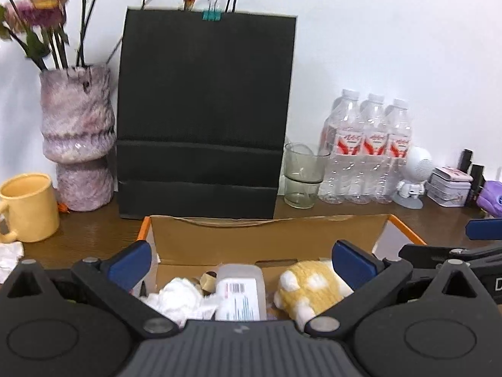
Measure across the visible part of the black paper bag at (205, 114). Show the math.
Real size ≈ 25.1 cm
Endpoints: (117, 111), (287, 118)
Size in pixels = √((287 - 117)² + (118 - 111)²) = 170 px
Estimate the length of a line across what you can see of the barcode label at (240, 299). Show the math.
Real size ≈ 3.0 cm
Endpoints: (220, 299), (258, 299)
Size in pixels = 258 - 220 = 38 px
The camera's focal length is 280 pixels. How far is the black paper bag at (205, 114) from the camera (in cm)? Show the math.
Distance from the camera = focal length × real size / size in pixels = 280 × 25.1 / 170 = 41.3 cm
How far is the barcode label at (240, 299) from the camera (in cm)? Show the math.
Distance from the camera = focal length × real size / size in pixels = 280 × 3.0 / 38 = 22.1 cm
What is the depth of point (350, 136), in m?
0.502
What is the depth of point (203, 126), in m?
0.409
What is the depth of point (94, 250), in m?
0.348
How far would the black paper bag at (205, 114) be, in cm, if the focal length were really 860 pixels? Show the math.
Distance from the camera = focal length × real size / size in pixels = 860 × 25.1 / 170 = 127.0 cm
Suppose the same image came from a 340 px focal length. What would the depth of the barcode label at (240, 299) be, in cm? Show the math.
Distance from the camera = focal length × real size / size in pixels = 340 × 3.0 / 38 = 26.8 cm
